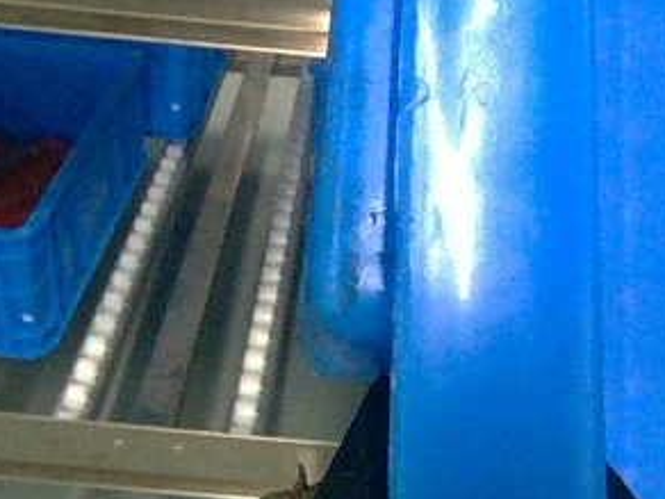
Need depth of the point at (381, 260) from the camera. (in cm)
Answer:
7.5 centimeters
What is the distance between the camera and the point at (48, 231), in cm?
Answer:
93.5 centimeters
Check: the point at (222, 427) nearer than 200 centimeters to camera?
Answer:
yes
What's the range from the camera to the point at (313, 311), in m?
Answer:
0.079 meters
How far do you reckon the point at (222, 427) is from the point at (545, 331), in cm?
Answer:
90.6 centimeters
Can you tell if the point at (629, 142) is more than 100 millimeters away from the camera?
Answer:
yes
